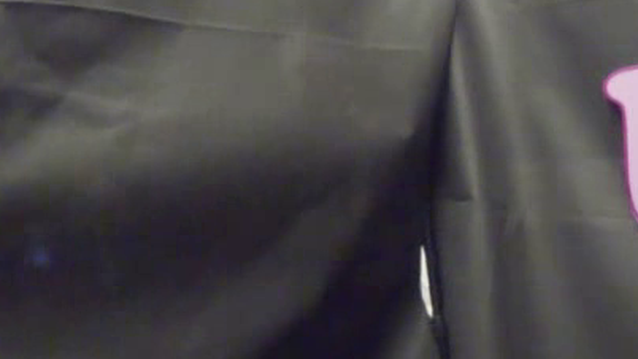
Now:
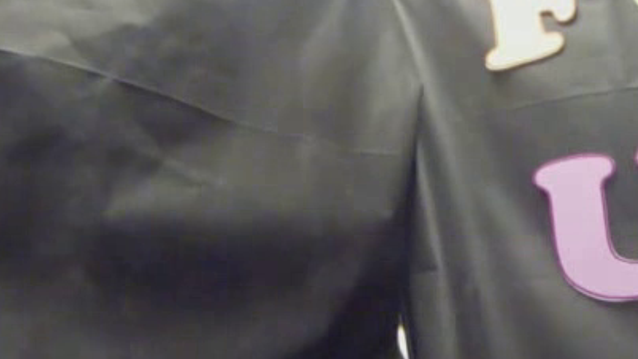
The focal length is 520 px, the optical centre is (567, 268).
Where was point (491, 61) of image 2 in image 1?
out of view
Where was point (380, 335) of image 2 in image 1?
[395, 282]
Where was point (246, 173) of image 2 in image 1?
[194, 92]
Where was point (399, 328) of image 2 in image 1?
[421, 270]
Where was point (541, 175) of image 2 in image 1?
[616, 83]
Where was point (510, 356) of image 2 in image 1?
[558, 315]
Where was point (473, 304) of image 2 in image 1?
[517, 247]
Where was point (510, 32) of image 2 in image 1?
out of view
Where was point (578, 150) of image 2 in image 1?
out of view
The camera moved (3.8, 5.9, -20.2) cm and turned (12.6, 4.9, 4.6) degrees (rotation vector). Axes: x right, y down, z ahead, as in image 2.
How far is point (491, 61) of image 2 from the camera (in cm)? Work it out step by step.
Same point in image 1: out of view, so can't triangulate
Estimated depth ≈ 96.9 cm
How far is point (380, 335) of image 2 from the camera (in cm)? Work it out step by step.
Same point in image 1: (395, 282)
Lens distortion: too large to triangulate
Estimated depth ≈ 77.4 cm
